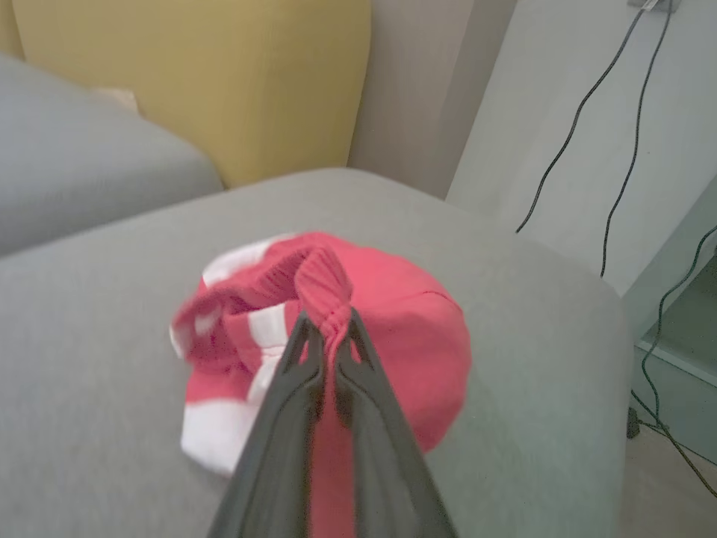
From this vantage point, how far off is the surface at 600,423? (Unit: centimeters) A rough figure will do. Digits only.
29
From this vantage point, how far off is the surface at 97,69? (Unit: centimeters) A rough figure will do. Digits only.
85
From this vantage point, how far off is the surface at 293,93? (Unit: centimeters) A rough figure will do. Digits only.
64
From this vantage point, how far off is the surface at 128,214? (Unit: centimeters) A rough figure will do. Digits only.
53
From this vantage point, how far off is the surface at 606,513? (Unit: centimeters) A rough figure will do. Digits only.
23
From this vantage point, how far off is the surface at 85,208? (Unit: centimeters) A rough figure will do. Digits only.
48
